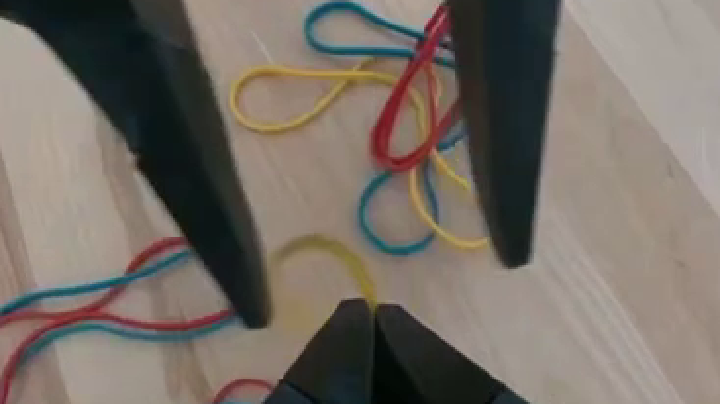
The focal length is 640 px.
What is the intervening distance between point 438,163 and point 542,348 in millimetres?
73

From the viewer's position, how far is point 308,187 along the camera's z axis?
23.9 cm

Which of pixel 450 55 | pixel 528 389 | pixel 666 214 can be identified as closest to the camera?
pixel 528 389

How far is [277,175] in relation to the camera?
24.1cm

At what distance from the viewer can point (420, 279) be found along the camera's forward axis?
0.739ft

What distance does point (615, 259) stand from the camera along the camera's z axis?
22.6 cm

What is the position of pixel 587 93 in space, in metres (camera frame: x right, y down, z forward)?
(0.087, -0.042, 0.251)

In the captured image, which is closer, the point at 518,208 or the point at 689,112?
the point at 518,208

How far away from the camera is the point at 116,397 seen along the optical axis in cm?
21.1

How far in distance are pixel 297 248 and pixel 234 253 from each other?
12.5 cm

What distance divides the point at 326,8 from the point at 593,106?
114mm

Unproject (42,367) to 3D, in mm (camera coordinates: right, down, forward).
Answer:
(-113, 59, 216)

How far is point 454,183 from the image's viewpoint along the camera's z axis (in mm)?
238

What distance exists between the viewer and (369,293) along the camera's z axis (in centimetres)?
22.4

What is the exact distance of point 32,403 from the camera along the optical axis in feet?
0.692

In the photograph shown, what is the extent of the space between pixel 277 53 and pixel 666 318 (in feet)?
0.573

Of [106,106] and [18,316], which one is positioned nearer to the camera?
[106,106]

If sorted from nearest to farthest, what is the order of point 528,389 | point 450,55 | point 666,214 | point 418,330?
point 418,330
point 528,389
point 666,214
point 450,55

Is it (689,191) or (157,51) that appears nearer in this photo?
(157,51)

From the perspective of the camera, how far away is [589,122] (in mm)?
246

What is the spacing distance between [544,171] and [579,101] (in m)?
0.034

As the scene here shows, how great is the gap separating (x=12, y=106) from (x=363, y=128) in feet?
0.482

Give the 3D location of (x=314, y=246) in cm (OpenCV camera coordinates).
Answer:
(-1.7, 1.6, 23.0)
